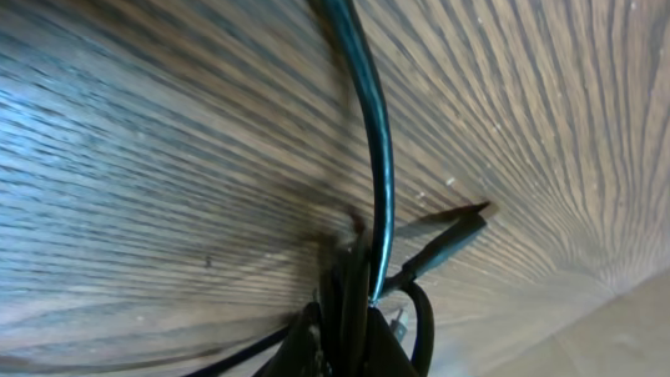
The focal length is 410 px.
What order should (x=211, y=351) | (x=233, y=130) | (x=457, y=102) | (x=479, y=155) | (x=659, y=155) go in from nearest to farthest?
(x=233, y=130) < (x=457, y=102) < (x=479, y=155) < (x=211, y=351) < (x=659, y=155)

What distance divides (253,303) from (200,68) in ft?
0.318

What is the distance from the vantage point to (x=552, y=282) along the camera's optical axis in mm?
354

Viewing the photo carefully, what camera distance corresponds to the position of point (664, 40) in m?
0.114

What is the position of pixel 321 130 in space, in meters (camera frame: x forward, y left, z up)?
(0.088, 0.003, 0.013)

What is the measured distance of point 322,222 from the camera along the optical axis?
0.388 ft

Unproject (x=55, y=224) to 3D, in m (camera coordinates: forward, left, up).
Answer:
(0.080, 0.054, -0.007)

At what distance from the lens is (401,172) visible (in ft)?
0.372

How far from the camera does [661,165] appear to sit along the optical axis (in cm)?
21.1

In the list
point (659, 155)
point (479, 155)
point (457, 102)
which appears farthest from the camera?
point (659, 155)

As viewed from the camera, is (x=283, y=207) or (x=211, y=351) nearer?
(x=283, y=207)

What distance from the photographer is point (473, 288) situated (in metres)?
0.253

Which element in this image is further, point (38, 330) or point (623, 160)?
point (623, 160)

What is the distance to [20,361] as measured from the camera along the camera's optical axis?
0.113m

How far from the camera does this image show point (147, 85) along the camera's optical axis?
0.065 meters

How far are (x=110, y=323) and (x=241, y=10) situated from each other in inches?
3.86

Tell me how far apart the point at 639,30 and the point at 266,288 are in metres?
0.134

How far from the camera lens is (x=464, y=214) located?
155mm

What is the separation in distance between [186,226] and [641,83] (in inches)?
5.82

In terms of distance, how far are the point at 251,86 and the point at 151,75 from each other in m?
0.016

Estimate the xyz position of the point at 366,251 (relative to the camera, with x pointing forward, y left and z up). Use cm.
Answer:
(11.3, -0.9, -1.7)

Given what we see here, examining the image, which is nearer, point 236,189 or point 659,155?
point 236,189
